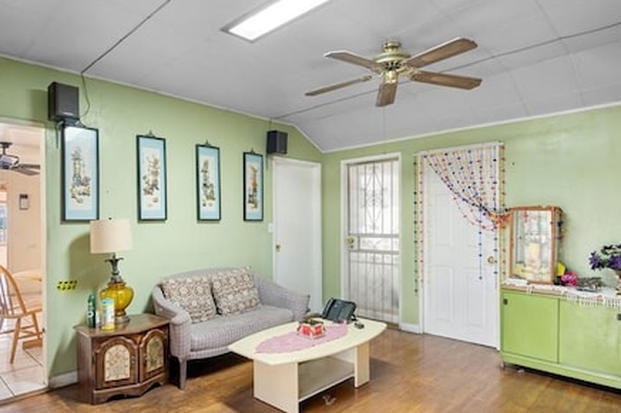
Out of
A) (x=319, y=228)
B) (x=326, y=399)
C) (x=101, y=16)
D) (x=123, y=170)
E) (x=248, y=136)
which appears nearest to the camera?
(x=101, y=16)

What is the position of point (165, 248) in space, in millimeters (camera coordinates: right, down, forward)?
(-1477, 432, 3855)

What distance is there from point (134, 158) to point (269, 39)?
5.80ft

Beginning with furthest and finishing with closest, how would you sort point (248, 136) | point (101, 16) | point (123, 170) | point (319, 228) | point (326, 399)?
point (319, 228) → point (248, 136) → point (123, 170) → point (326, 399) → point (101, 16)

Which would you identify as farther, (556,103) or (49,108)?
(556,103)

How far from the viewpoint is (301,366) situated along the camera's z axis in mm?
3386

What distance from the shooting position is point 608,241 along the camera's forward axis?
3.63 metres

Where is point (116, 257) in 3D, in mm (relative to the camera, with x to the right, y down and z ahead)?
(-1786, 466, 3441)

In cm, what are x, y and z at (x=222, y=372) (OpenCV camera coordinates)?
(-82, 155, 351)

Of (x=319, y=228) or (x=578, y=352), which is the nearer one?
(x=578, y=352)

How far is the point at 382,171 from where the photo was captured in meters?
5.28

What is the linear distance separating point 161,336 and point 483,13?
334 centimetres

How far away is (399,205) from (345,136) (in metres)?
1.17

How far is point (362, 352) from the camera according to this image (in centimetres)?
325

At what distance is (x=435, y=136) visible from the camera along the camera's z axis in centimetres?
475

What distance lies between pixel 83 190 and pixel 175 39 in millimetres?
1545

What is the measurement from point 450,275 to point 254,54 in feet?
10.6

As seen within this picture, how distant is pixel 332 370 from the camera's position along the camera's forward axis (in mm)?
3293

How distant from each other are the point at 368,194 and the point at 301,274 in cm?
145

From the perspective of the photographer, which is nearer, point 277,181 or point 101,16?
point 101,16

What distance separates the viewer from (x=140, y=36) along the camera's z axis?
2.78 m

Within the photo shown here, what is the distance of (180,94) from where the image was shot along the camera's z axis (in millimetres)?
3980

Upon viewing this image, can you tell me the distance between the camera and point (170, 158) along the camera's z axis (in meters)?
3.94
